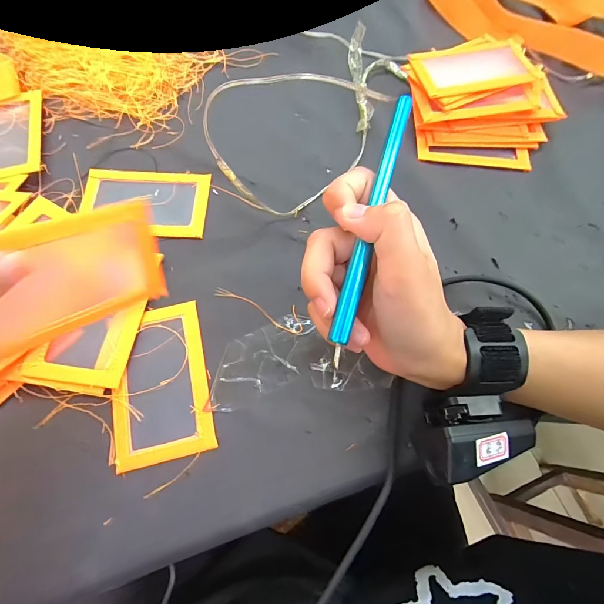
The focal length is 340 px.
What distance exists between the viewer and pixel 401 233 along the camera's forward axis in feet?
0.496

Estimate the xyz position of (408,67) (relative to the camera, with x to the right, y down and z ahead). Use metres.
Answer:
(0.100, -0.221, 0.318)

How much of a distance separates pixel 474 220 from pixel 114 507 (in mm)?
341

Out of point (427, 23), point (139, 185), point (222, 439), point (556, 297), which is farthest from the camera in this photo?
point (427, 23)

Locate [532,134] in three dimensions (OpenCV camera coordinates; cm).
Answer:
(21.2, -15.4, 31.2)

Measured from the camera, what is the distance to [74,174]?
29.5cm

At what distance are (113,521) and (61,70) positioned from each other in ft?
1.291

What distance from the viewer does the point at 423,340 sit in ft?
0.550

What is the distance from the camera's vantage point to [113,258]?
19.3cm

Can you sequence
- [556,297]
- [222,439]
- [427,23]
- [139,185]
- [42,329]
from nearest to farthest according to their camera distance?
[42,329]
[222,439]
[556,297]
[139,185]
[427,23]

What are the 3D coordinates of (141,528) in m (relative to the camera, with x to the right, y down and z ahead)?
(-0.097, 0.137, 0.204)

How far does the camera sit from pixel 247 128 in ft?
1.070

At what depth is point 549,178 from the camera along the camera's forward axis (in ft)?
1.009

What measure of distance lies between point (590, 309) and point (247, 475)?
0.280 metres

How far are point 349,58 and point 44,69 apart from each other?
0.974ft

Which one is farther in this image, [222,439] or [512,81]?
[512,81]

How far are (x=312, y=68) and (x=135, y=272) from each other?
285 millimetres

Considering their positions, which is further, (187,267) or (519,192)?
(519,192)

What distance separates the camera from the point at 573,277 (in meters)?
0.269

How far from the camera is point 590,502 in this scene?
834 millimetres

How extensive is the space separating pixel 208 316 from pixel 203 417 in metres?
0.071

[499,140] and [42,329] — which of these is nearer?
[42,329]

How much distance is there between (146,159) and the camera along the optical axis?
303 millimetres
